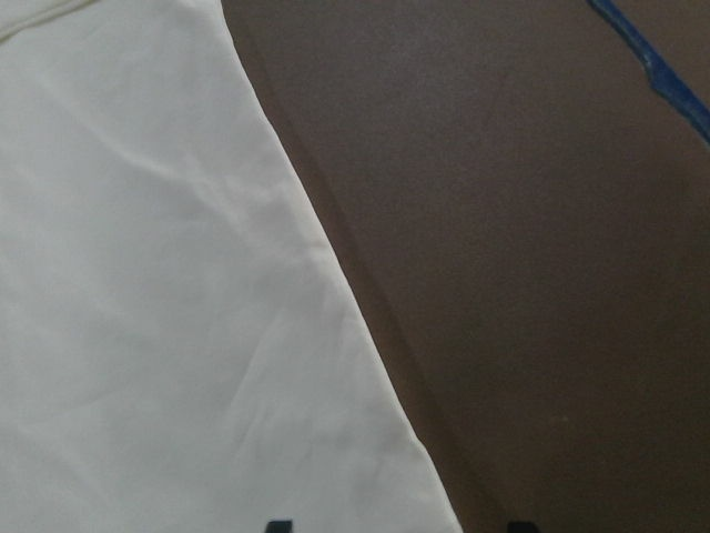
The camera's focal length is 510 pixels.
Point 330,509 appears at a camera distance of 167 millimetres.
Going straight from point 320,381 to point 333,416 covers 13 millimetres.
The camera sees point 580,34 at a depth of 194 millimetres.
The real-world distance between point 580,34 and point 662,124 is approximately 48 millimetres.
The depth of point 308,440 is 175 millimetres.
